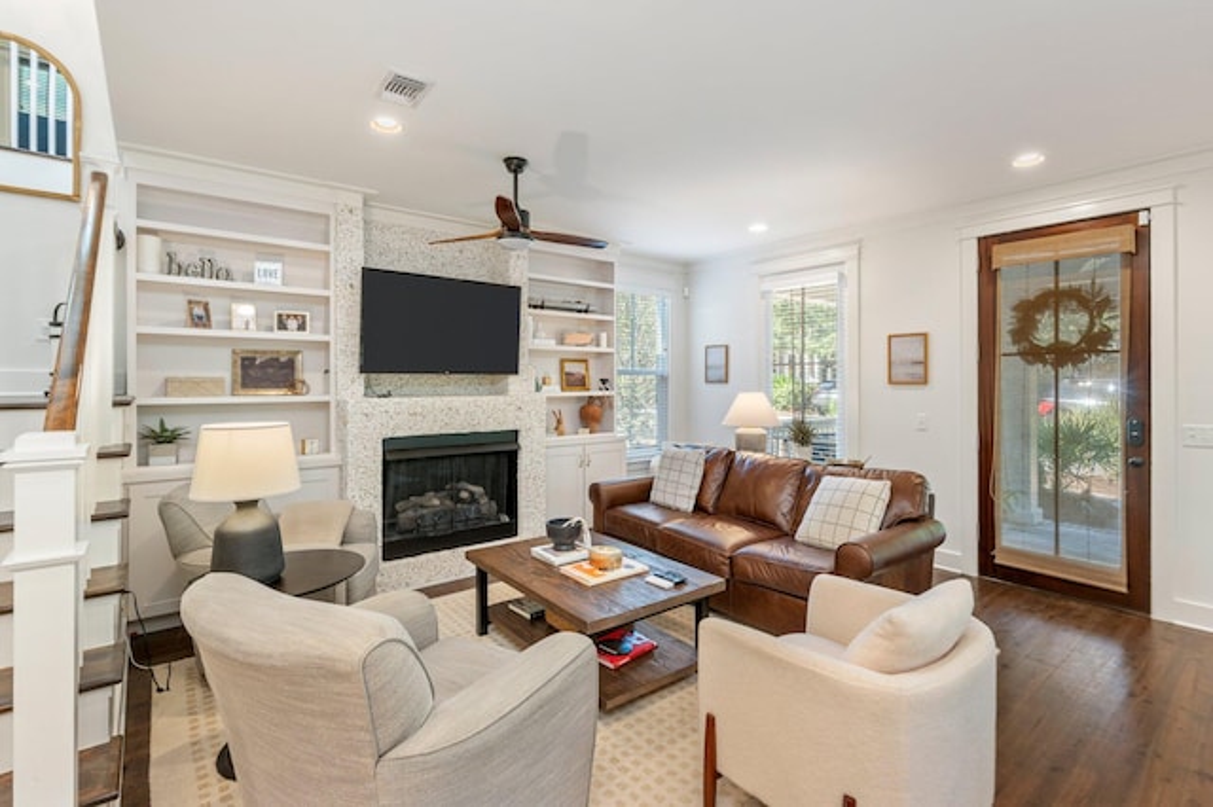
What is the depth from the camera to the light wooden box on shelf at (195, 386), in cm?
358.2
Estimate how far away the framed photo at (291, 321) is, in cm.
390.0
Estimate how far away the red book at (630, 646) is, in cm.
267.0
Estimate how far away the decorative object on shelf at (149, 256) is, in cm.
336.5
